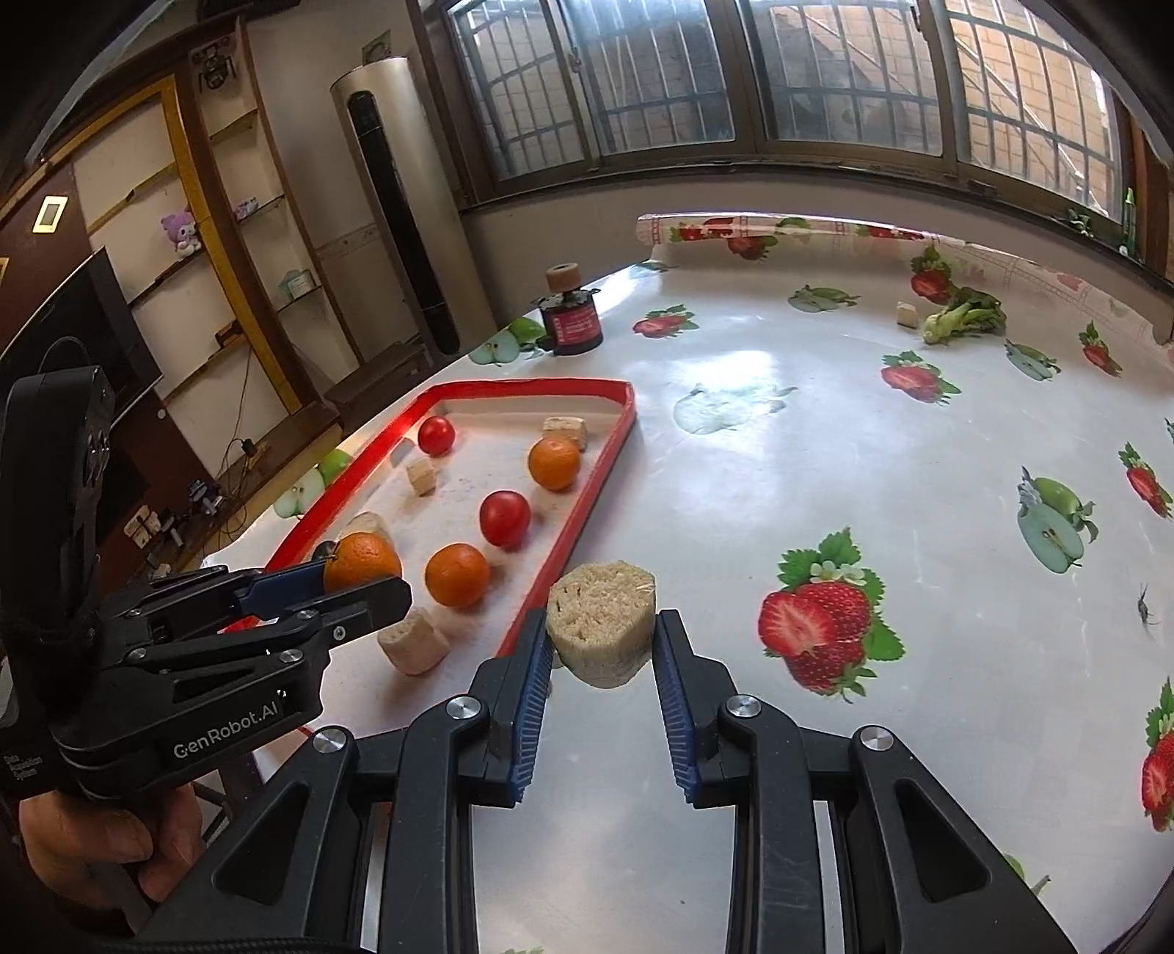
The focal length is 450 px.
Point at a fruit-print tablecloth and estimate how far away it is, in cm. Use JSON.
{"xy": [843, 456], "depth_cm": 26.4}
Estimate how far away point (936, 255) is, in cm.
38.8
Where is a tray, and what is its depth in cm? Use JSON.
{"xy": [587, 500], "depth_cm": 25.9}
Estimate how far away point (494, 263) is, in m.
1.905
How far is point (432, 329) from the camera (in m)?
1.851
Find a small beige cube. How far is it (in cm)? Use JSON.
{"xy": [906, 315], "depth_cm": 36.4}
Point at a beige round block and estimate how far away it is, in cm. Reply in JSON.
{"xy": [602, 632], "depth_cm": 10.6}
